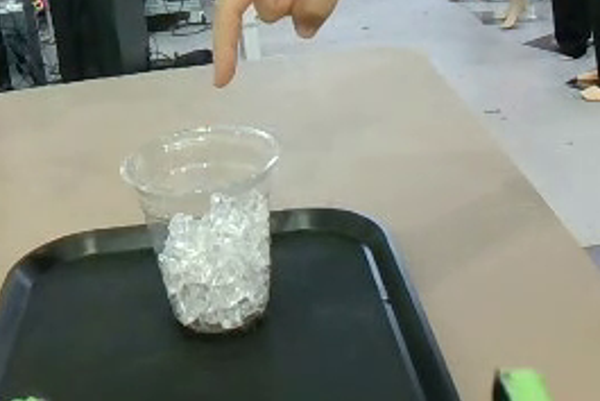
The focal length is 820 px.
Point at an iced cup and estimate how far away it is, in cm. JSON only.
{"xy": [182, 198], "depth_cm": 41.6}
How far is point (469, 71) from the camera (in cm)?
349.8
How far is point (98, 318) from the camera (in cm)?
49.6
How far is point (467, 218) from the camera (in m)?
0.540
